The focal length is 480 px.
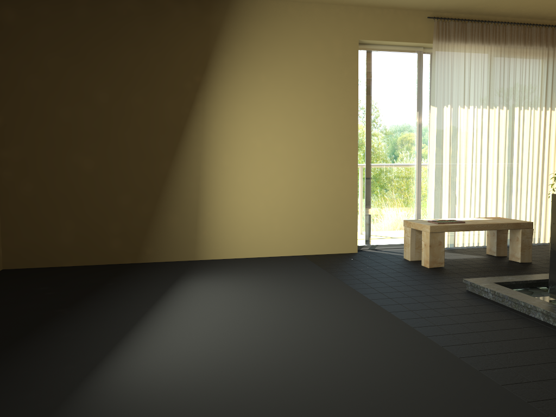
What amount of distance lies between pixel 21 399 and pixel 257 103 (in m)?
3.61

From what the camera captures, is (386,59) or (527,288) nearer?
(527,288)

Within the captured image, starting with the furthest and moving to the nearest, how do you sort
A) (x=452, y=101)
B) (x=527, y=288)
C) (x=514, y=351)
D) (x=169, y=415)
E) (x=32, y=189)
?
1. (x=452, y=101)
2. (x=32, y=189)
3. (x=527, y=288)
4. (x=514, y=351)
5. (x=169, y=415)

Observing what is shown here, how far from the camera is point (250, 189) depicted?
502 centimetres

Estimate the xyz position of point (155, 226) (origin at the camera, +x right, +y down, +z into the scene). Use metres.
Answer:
(-1.23, 0.25, 4.83)

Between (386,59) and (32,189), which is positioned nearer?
(32,189)

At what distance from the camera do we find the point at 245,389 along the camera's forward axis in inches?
80.8

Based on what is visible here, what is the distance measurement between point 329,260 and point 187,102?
215 centimetres

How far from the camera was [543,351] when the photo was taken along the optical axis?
8.05 feet

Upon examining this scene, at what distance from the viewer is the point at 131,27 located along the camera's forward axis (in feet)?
15.3

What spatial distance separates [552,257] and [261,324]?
2.08 metres

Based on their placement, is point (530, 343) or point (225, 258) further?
point (225, 258)

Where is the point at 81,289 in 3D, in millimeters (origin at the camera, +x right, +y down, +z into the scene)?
(-1546, 693, 3791)

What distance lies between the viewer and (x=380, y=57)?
5.42 metres

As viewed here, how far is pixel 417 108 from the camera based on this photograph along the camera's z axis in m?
5.55

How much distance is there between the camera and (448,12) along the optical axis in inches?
211

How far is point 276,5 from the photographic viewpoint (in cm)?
496

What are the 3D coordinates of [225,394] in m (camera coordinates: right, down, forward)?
(-0.22, 0.81, 2.01)

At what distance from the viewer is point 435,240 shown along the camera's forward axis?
4480 mm

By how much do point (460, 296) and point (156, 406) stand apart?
2.42 m

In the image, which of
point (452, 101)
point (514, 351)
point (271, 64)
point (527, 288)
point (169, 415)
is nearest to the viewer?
point (169, 415)

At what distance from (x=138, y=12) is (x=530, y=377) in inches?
173

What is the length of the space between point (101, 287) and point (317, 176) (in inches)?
96.8
